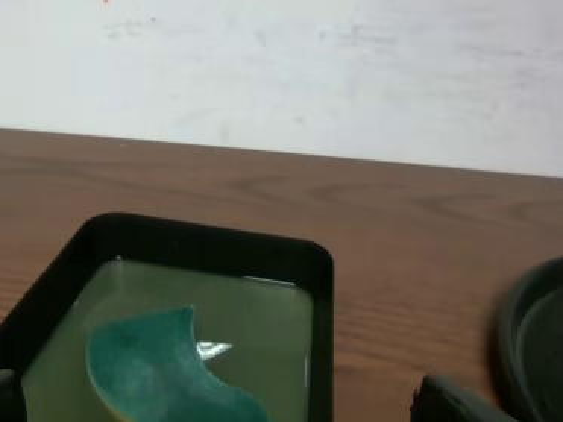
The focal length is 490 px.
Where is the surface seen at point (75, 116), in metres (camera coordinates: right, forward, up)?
(-0.257, 0.587, 0.118)

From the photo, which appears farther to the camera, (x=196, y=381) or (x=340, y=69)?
(x=340, y=69)

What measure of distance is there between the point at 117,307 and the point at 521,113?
0.501 metres

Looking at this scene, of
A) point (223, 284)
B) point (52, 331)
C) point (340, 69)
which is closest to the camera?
point (52, 331)

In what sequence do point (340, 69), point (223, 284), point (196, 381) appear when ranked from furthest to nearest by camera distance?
point (340, 69), point (223, 284), point (196, 381)

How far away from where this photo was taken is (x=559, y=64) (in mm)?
575

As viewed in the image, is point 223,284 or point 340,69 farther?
point 340,69

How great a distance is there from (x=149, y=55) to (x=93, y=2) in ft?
0.265

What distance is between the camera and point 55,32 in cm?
53.8

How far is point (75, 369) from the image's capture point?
0.933ft

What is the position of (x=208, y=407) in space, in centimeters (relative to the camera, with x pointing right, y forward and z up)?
(-3.7, 24.4, -9.9)

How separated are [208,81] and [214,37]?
0.049 m

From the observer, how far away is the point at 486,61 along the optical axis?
0.566 metres

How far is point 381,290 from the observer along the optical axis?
398 millimetres

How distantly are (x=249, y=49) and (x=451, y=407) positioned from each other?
0.510 metres

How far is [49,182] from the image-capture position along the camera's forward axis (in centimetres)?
48.5

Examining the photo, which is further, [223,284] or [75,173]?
[75,173]

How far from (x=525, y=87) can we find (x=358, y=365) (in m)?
0.414

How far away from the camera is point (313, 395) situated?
0.952ft

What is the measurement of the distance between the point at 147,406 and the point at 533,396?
23.1cm

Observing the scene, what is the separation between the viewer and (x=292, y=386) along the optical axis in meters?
0.298

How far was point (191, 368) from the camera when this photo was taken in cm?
26.6

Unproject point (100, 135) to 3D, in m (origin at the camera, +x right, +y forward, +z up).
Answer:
(-0.228, 0.599, 0.094)
